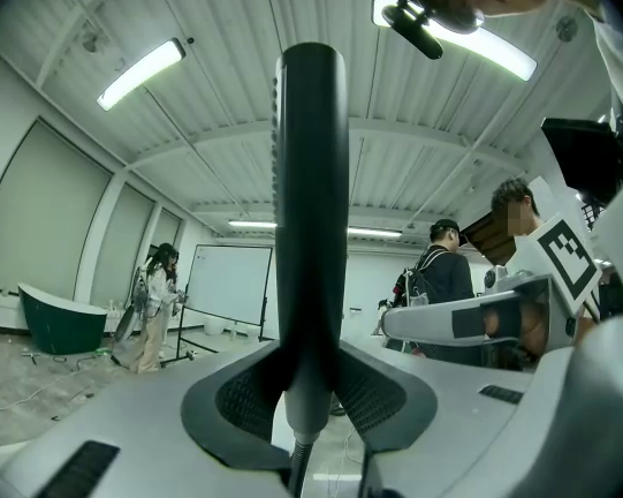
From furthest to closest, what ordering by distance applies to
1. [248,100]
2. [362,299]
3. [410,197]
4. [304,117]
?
[362,299], [410,197], [248,100], [304,117]

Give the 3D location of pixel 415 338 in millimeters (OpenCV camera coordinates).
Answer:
(84, 71, 119)

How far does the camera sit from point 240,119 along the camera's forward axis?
196.9 cm

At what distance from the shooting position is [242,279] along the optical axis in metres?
2.438

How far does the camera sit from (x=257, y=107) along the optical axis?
182.6 cm

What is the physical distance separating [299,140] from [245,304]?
2.582 metres

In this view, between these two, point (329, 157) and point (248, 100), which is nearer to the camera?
point (329, 157)

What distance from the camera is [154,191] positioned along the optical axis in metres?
2.946

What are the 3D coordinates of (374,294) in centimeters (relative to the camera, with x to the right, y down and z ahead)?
(195.1, 138.6, 505.9)

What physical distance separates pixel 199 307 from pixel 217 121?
2.768 m

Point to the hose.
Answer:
(299, 472)

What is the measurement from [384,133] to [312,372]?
8.282 feet

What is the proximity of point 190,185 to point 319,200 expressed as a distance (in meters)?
4.306

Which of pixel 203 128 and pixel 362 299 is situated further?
pixel 362 299

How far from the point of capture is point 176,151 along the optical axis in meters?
2.113

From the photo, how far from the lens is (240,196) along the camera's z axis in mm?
3728

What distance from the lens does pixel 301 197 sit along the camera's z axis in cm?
6.8

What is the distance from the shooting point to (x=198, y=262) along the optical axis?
2570mm
